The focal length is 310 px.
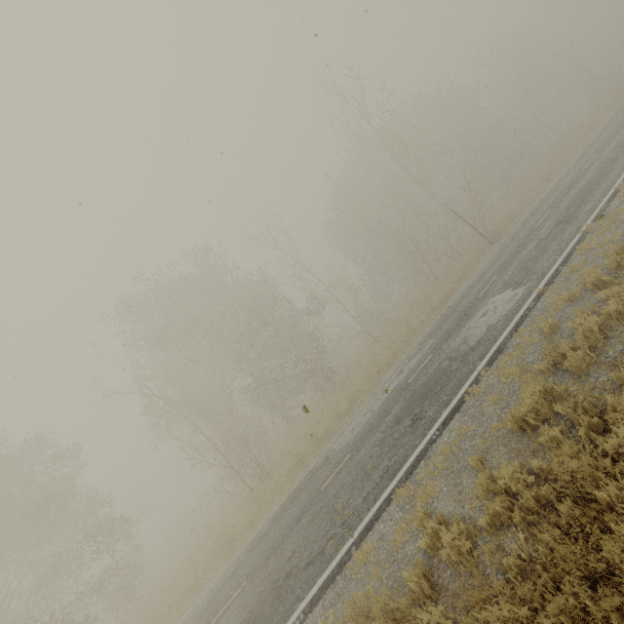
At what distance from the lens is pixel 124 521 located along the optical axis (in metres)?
17.7

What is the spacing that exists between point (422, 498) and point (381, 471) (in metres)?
2.06

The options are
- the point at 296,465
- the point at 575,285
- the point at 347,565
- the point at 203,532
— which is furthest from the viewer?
the point at 203,532

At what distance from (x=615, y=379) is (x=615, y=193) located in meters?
9.63

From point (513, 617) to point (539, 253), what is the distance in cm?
1178

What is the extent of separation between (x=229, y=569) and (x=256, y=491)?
607 cm

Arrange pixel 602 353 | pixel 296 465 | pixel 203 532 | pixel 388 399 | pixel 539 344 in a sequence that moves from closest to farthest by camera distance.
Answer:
1. pixel 602 353
2. pixel 539 344
3. pixel 388 399
4. pixel 296 465
5. pixel 203 532

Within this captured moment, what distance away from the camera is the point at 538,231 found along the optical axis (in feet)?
45.6

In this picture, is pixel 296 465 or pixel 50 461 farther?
pixel 50 461

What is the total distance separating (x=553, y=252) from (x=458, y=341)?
448 centimetres

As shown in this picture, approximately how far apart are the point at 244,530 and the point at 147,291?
17.5m

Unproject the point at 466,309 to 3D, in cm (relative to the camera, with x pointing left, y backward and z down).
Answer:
(-666, -1345, -11)

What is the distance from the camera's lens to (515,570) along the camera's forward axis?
13.5 feet

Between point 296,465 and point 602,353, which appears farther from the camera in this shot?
point 296,465

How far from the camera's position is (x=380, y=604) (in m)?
4.52

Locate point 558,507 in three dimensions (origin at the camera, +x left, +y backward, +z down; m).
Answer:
(-3.26, -4.13, 2.59)

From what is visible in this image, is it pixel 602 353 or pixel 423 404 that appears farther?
pixel 423 404

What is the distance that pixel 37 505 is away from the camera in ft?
51.5

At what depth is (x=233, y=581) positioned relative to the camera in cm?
1064

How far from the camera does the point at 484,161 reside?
34.2 m
